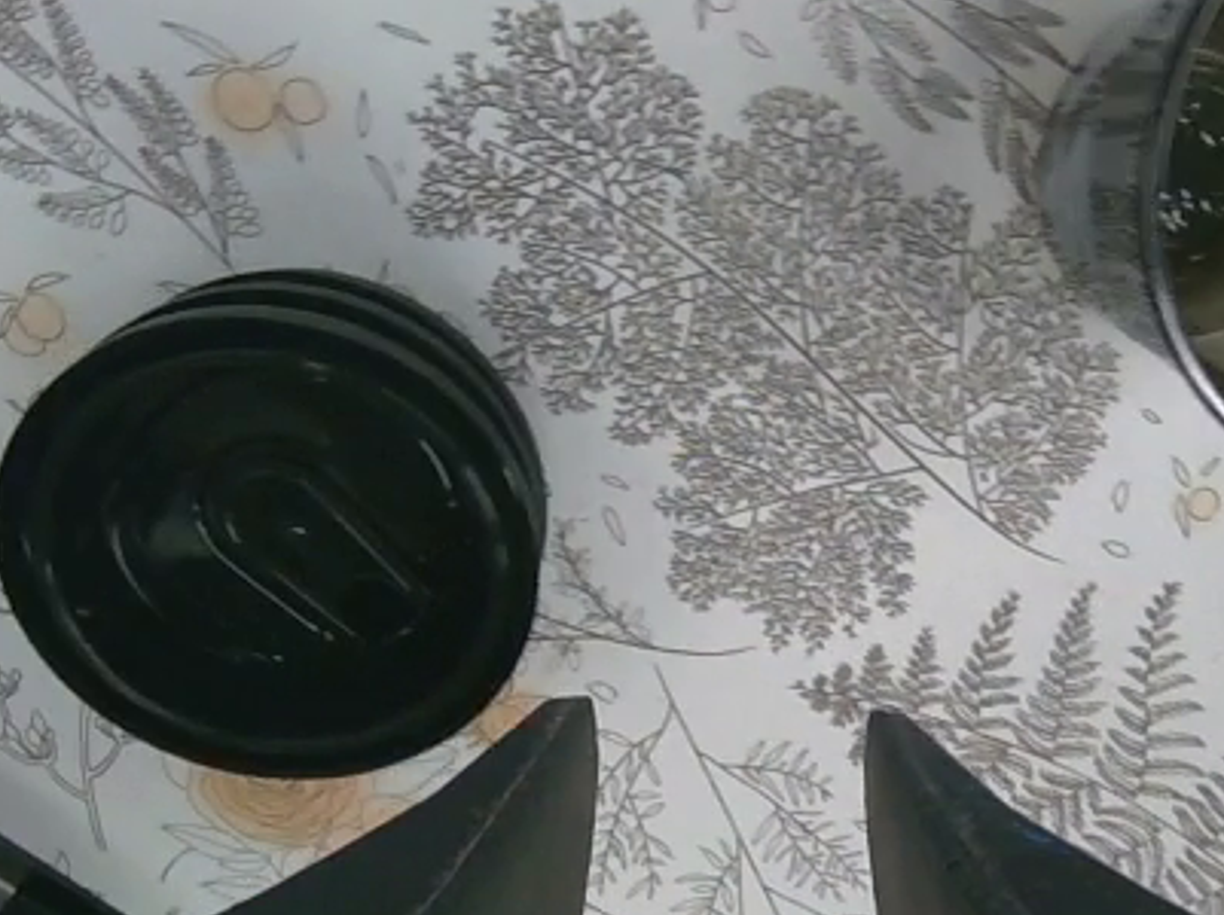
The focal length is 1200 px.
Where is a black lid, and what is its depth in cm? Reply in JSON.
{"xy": [267, 507], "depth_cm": 22.0}
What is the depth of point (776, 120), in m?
0.23
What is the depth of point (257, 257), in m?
0.24
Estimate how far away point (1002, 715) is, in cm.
28.1
